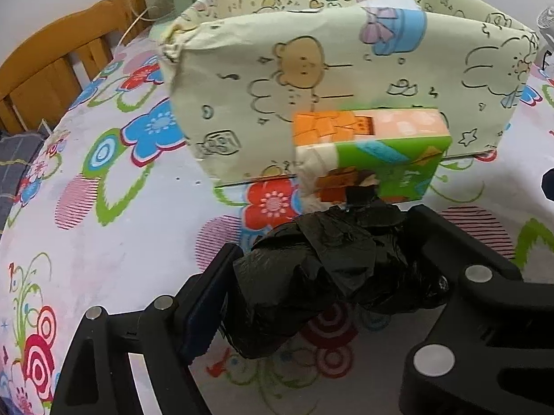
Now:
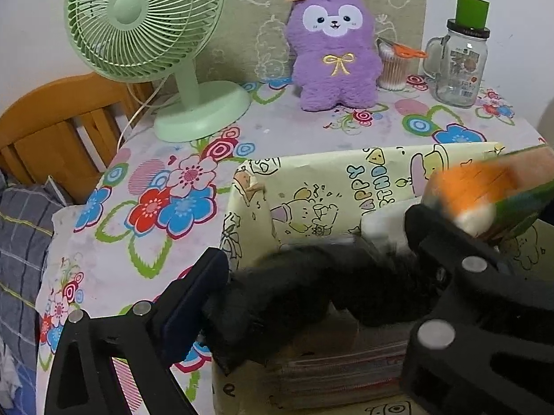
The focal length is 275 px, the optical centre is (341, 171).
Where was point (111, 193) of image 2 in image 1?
[106, 78]
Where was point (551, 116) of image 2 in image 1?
hidden
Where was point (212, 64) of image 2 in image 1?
out of view
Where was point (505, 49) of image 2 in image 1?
out of view
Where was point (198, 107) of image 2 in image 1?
hidden
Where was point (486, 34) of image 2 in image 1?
out of view
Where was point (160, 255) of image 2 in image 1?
[144, 96]
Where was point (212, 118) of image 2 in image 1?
hidden
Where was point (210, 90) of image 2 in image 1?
hidden
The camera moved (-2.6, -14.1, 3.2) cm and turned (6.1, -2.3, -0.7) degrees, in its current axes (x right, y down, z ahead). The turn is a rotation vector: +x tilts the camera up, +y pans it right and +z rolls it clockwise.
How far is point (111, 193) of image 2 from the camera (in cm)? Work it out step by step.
Match in image 1: (106, 78)
Lens distortion: too large to triangulate
Depth by eye ≈ 27.3 cm
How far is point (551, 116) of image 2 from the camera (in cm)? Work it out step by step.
Match in image 1: hidden, so can't triangulate
Depth by eye ≈ 64.7 cm
